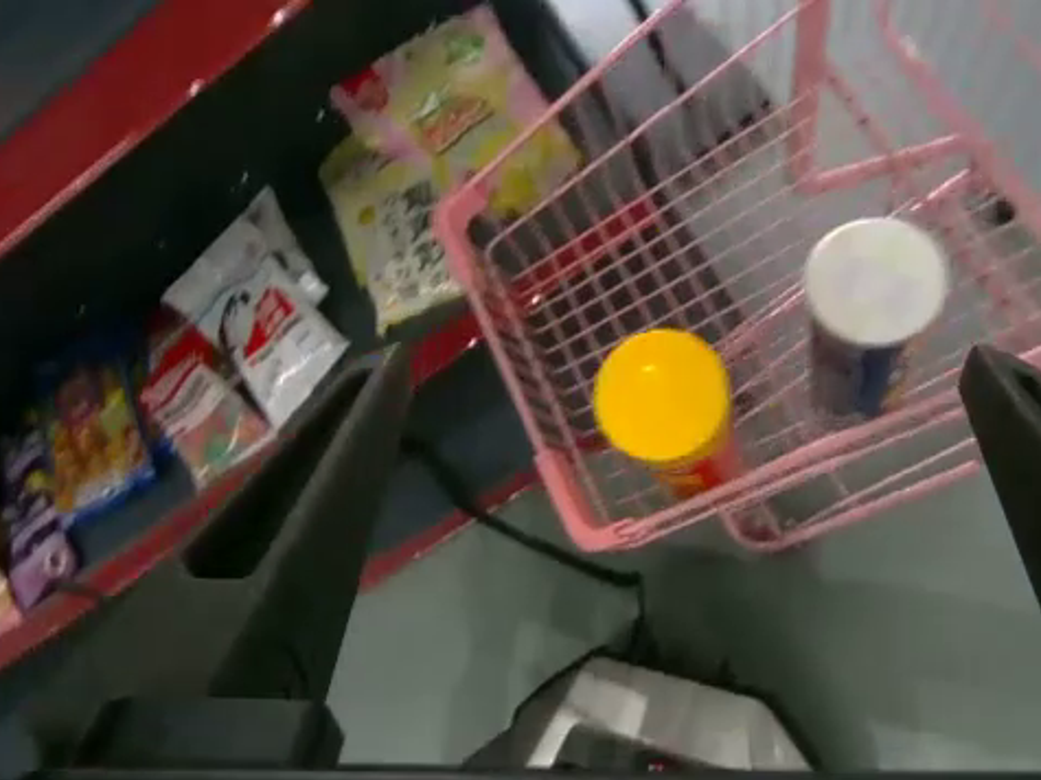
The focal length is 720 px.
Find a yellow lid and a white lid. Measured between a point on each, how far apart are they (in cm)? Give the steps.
Yellow lid: pixel (662, 395), depth ≈ 35.9 cm
White lid: pixel (873, 290), depth ≈ 35.3 cm
Gap in the image plane ≈ 11.5 cm
Depth gap = 35.9 - 35.3 = 0.6 cm
Distance = √(gap in the image plane² + depth gap²) = √(11.5² + 0.6²) = 11.5 cm
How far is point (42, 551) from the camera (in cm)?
92.6
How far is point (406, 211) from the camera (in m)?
0.804
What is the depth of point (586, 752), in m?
0.922
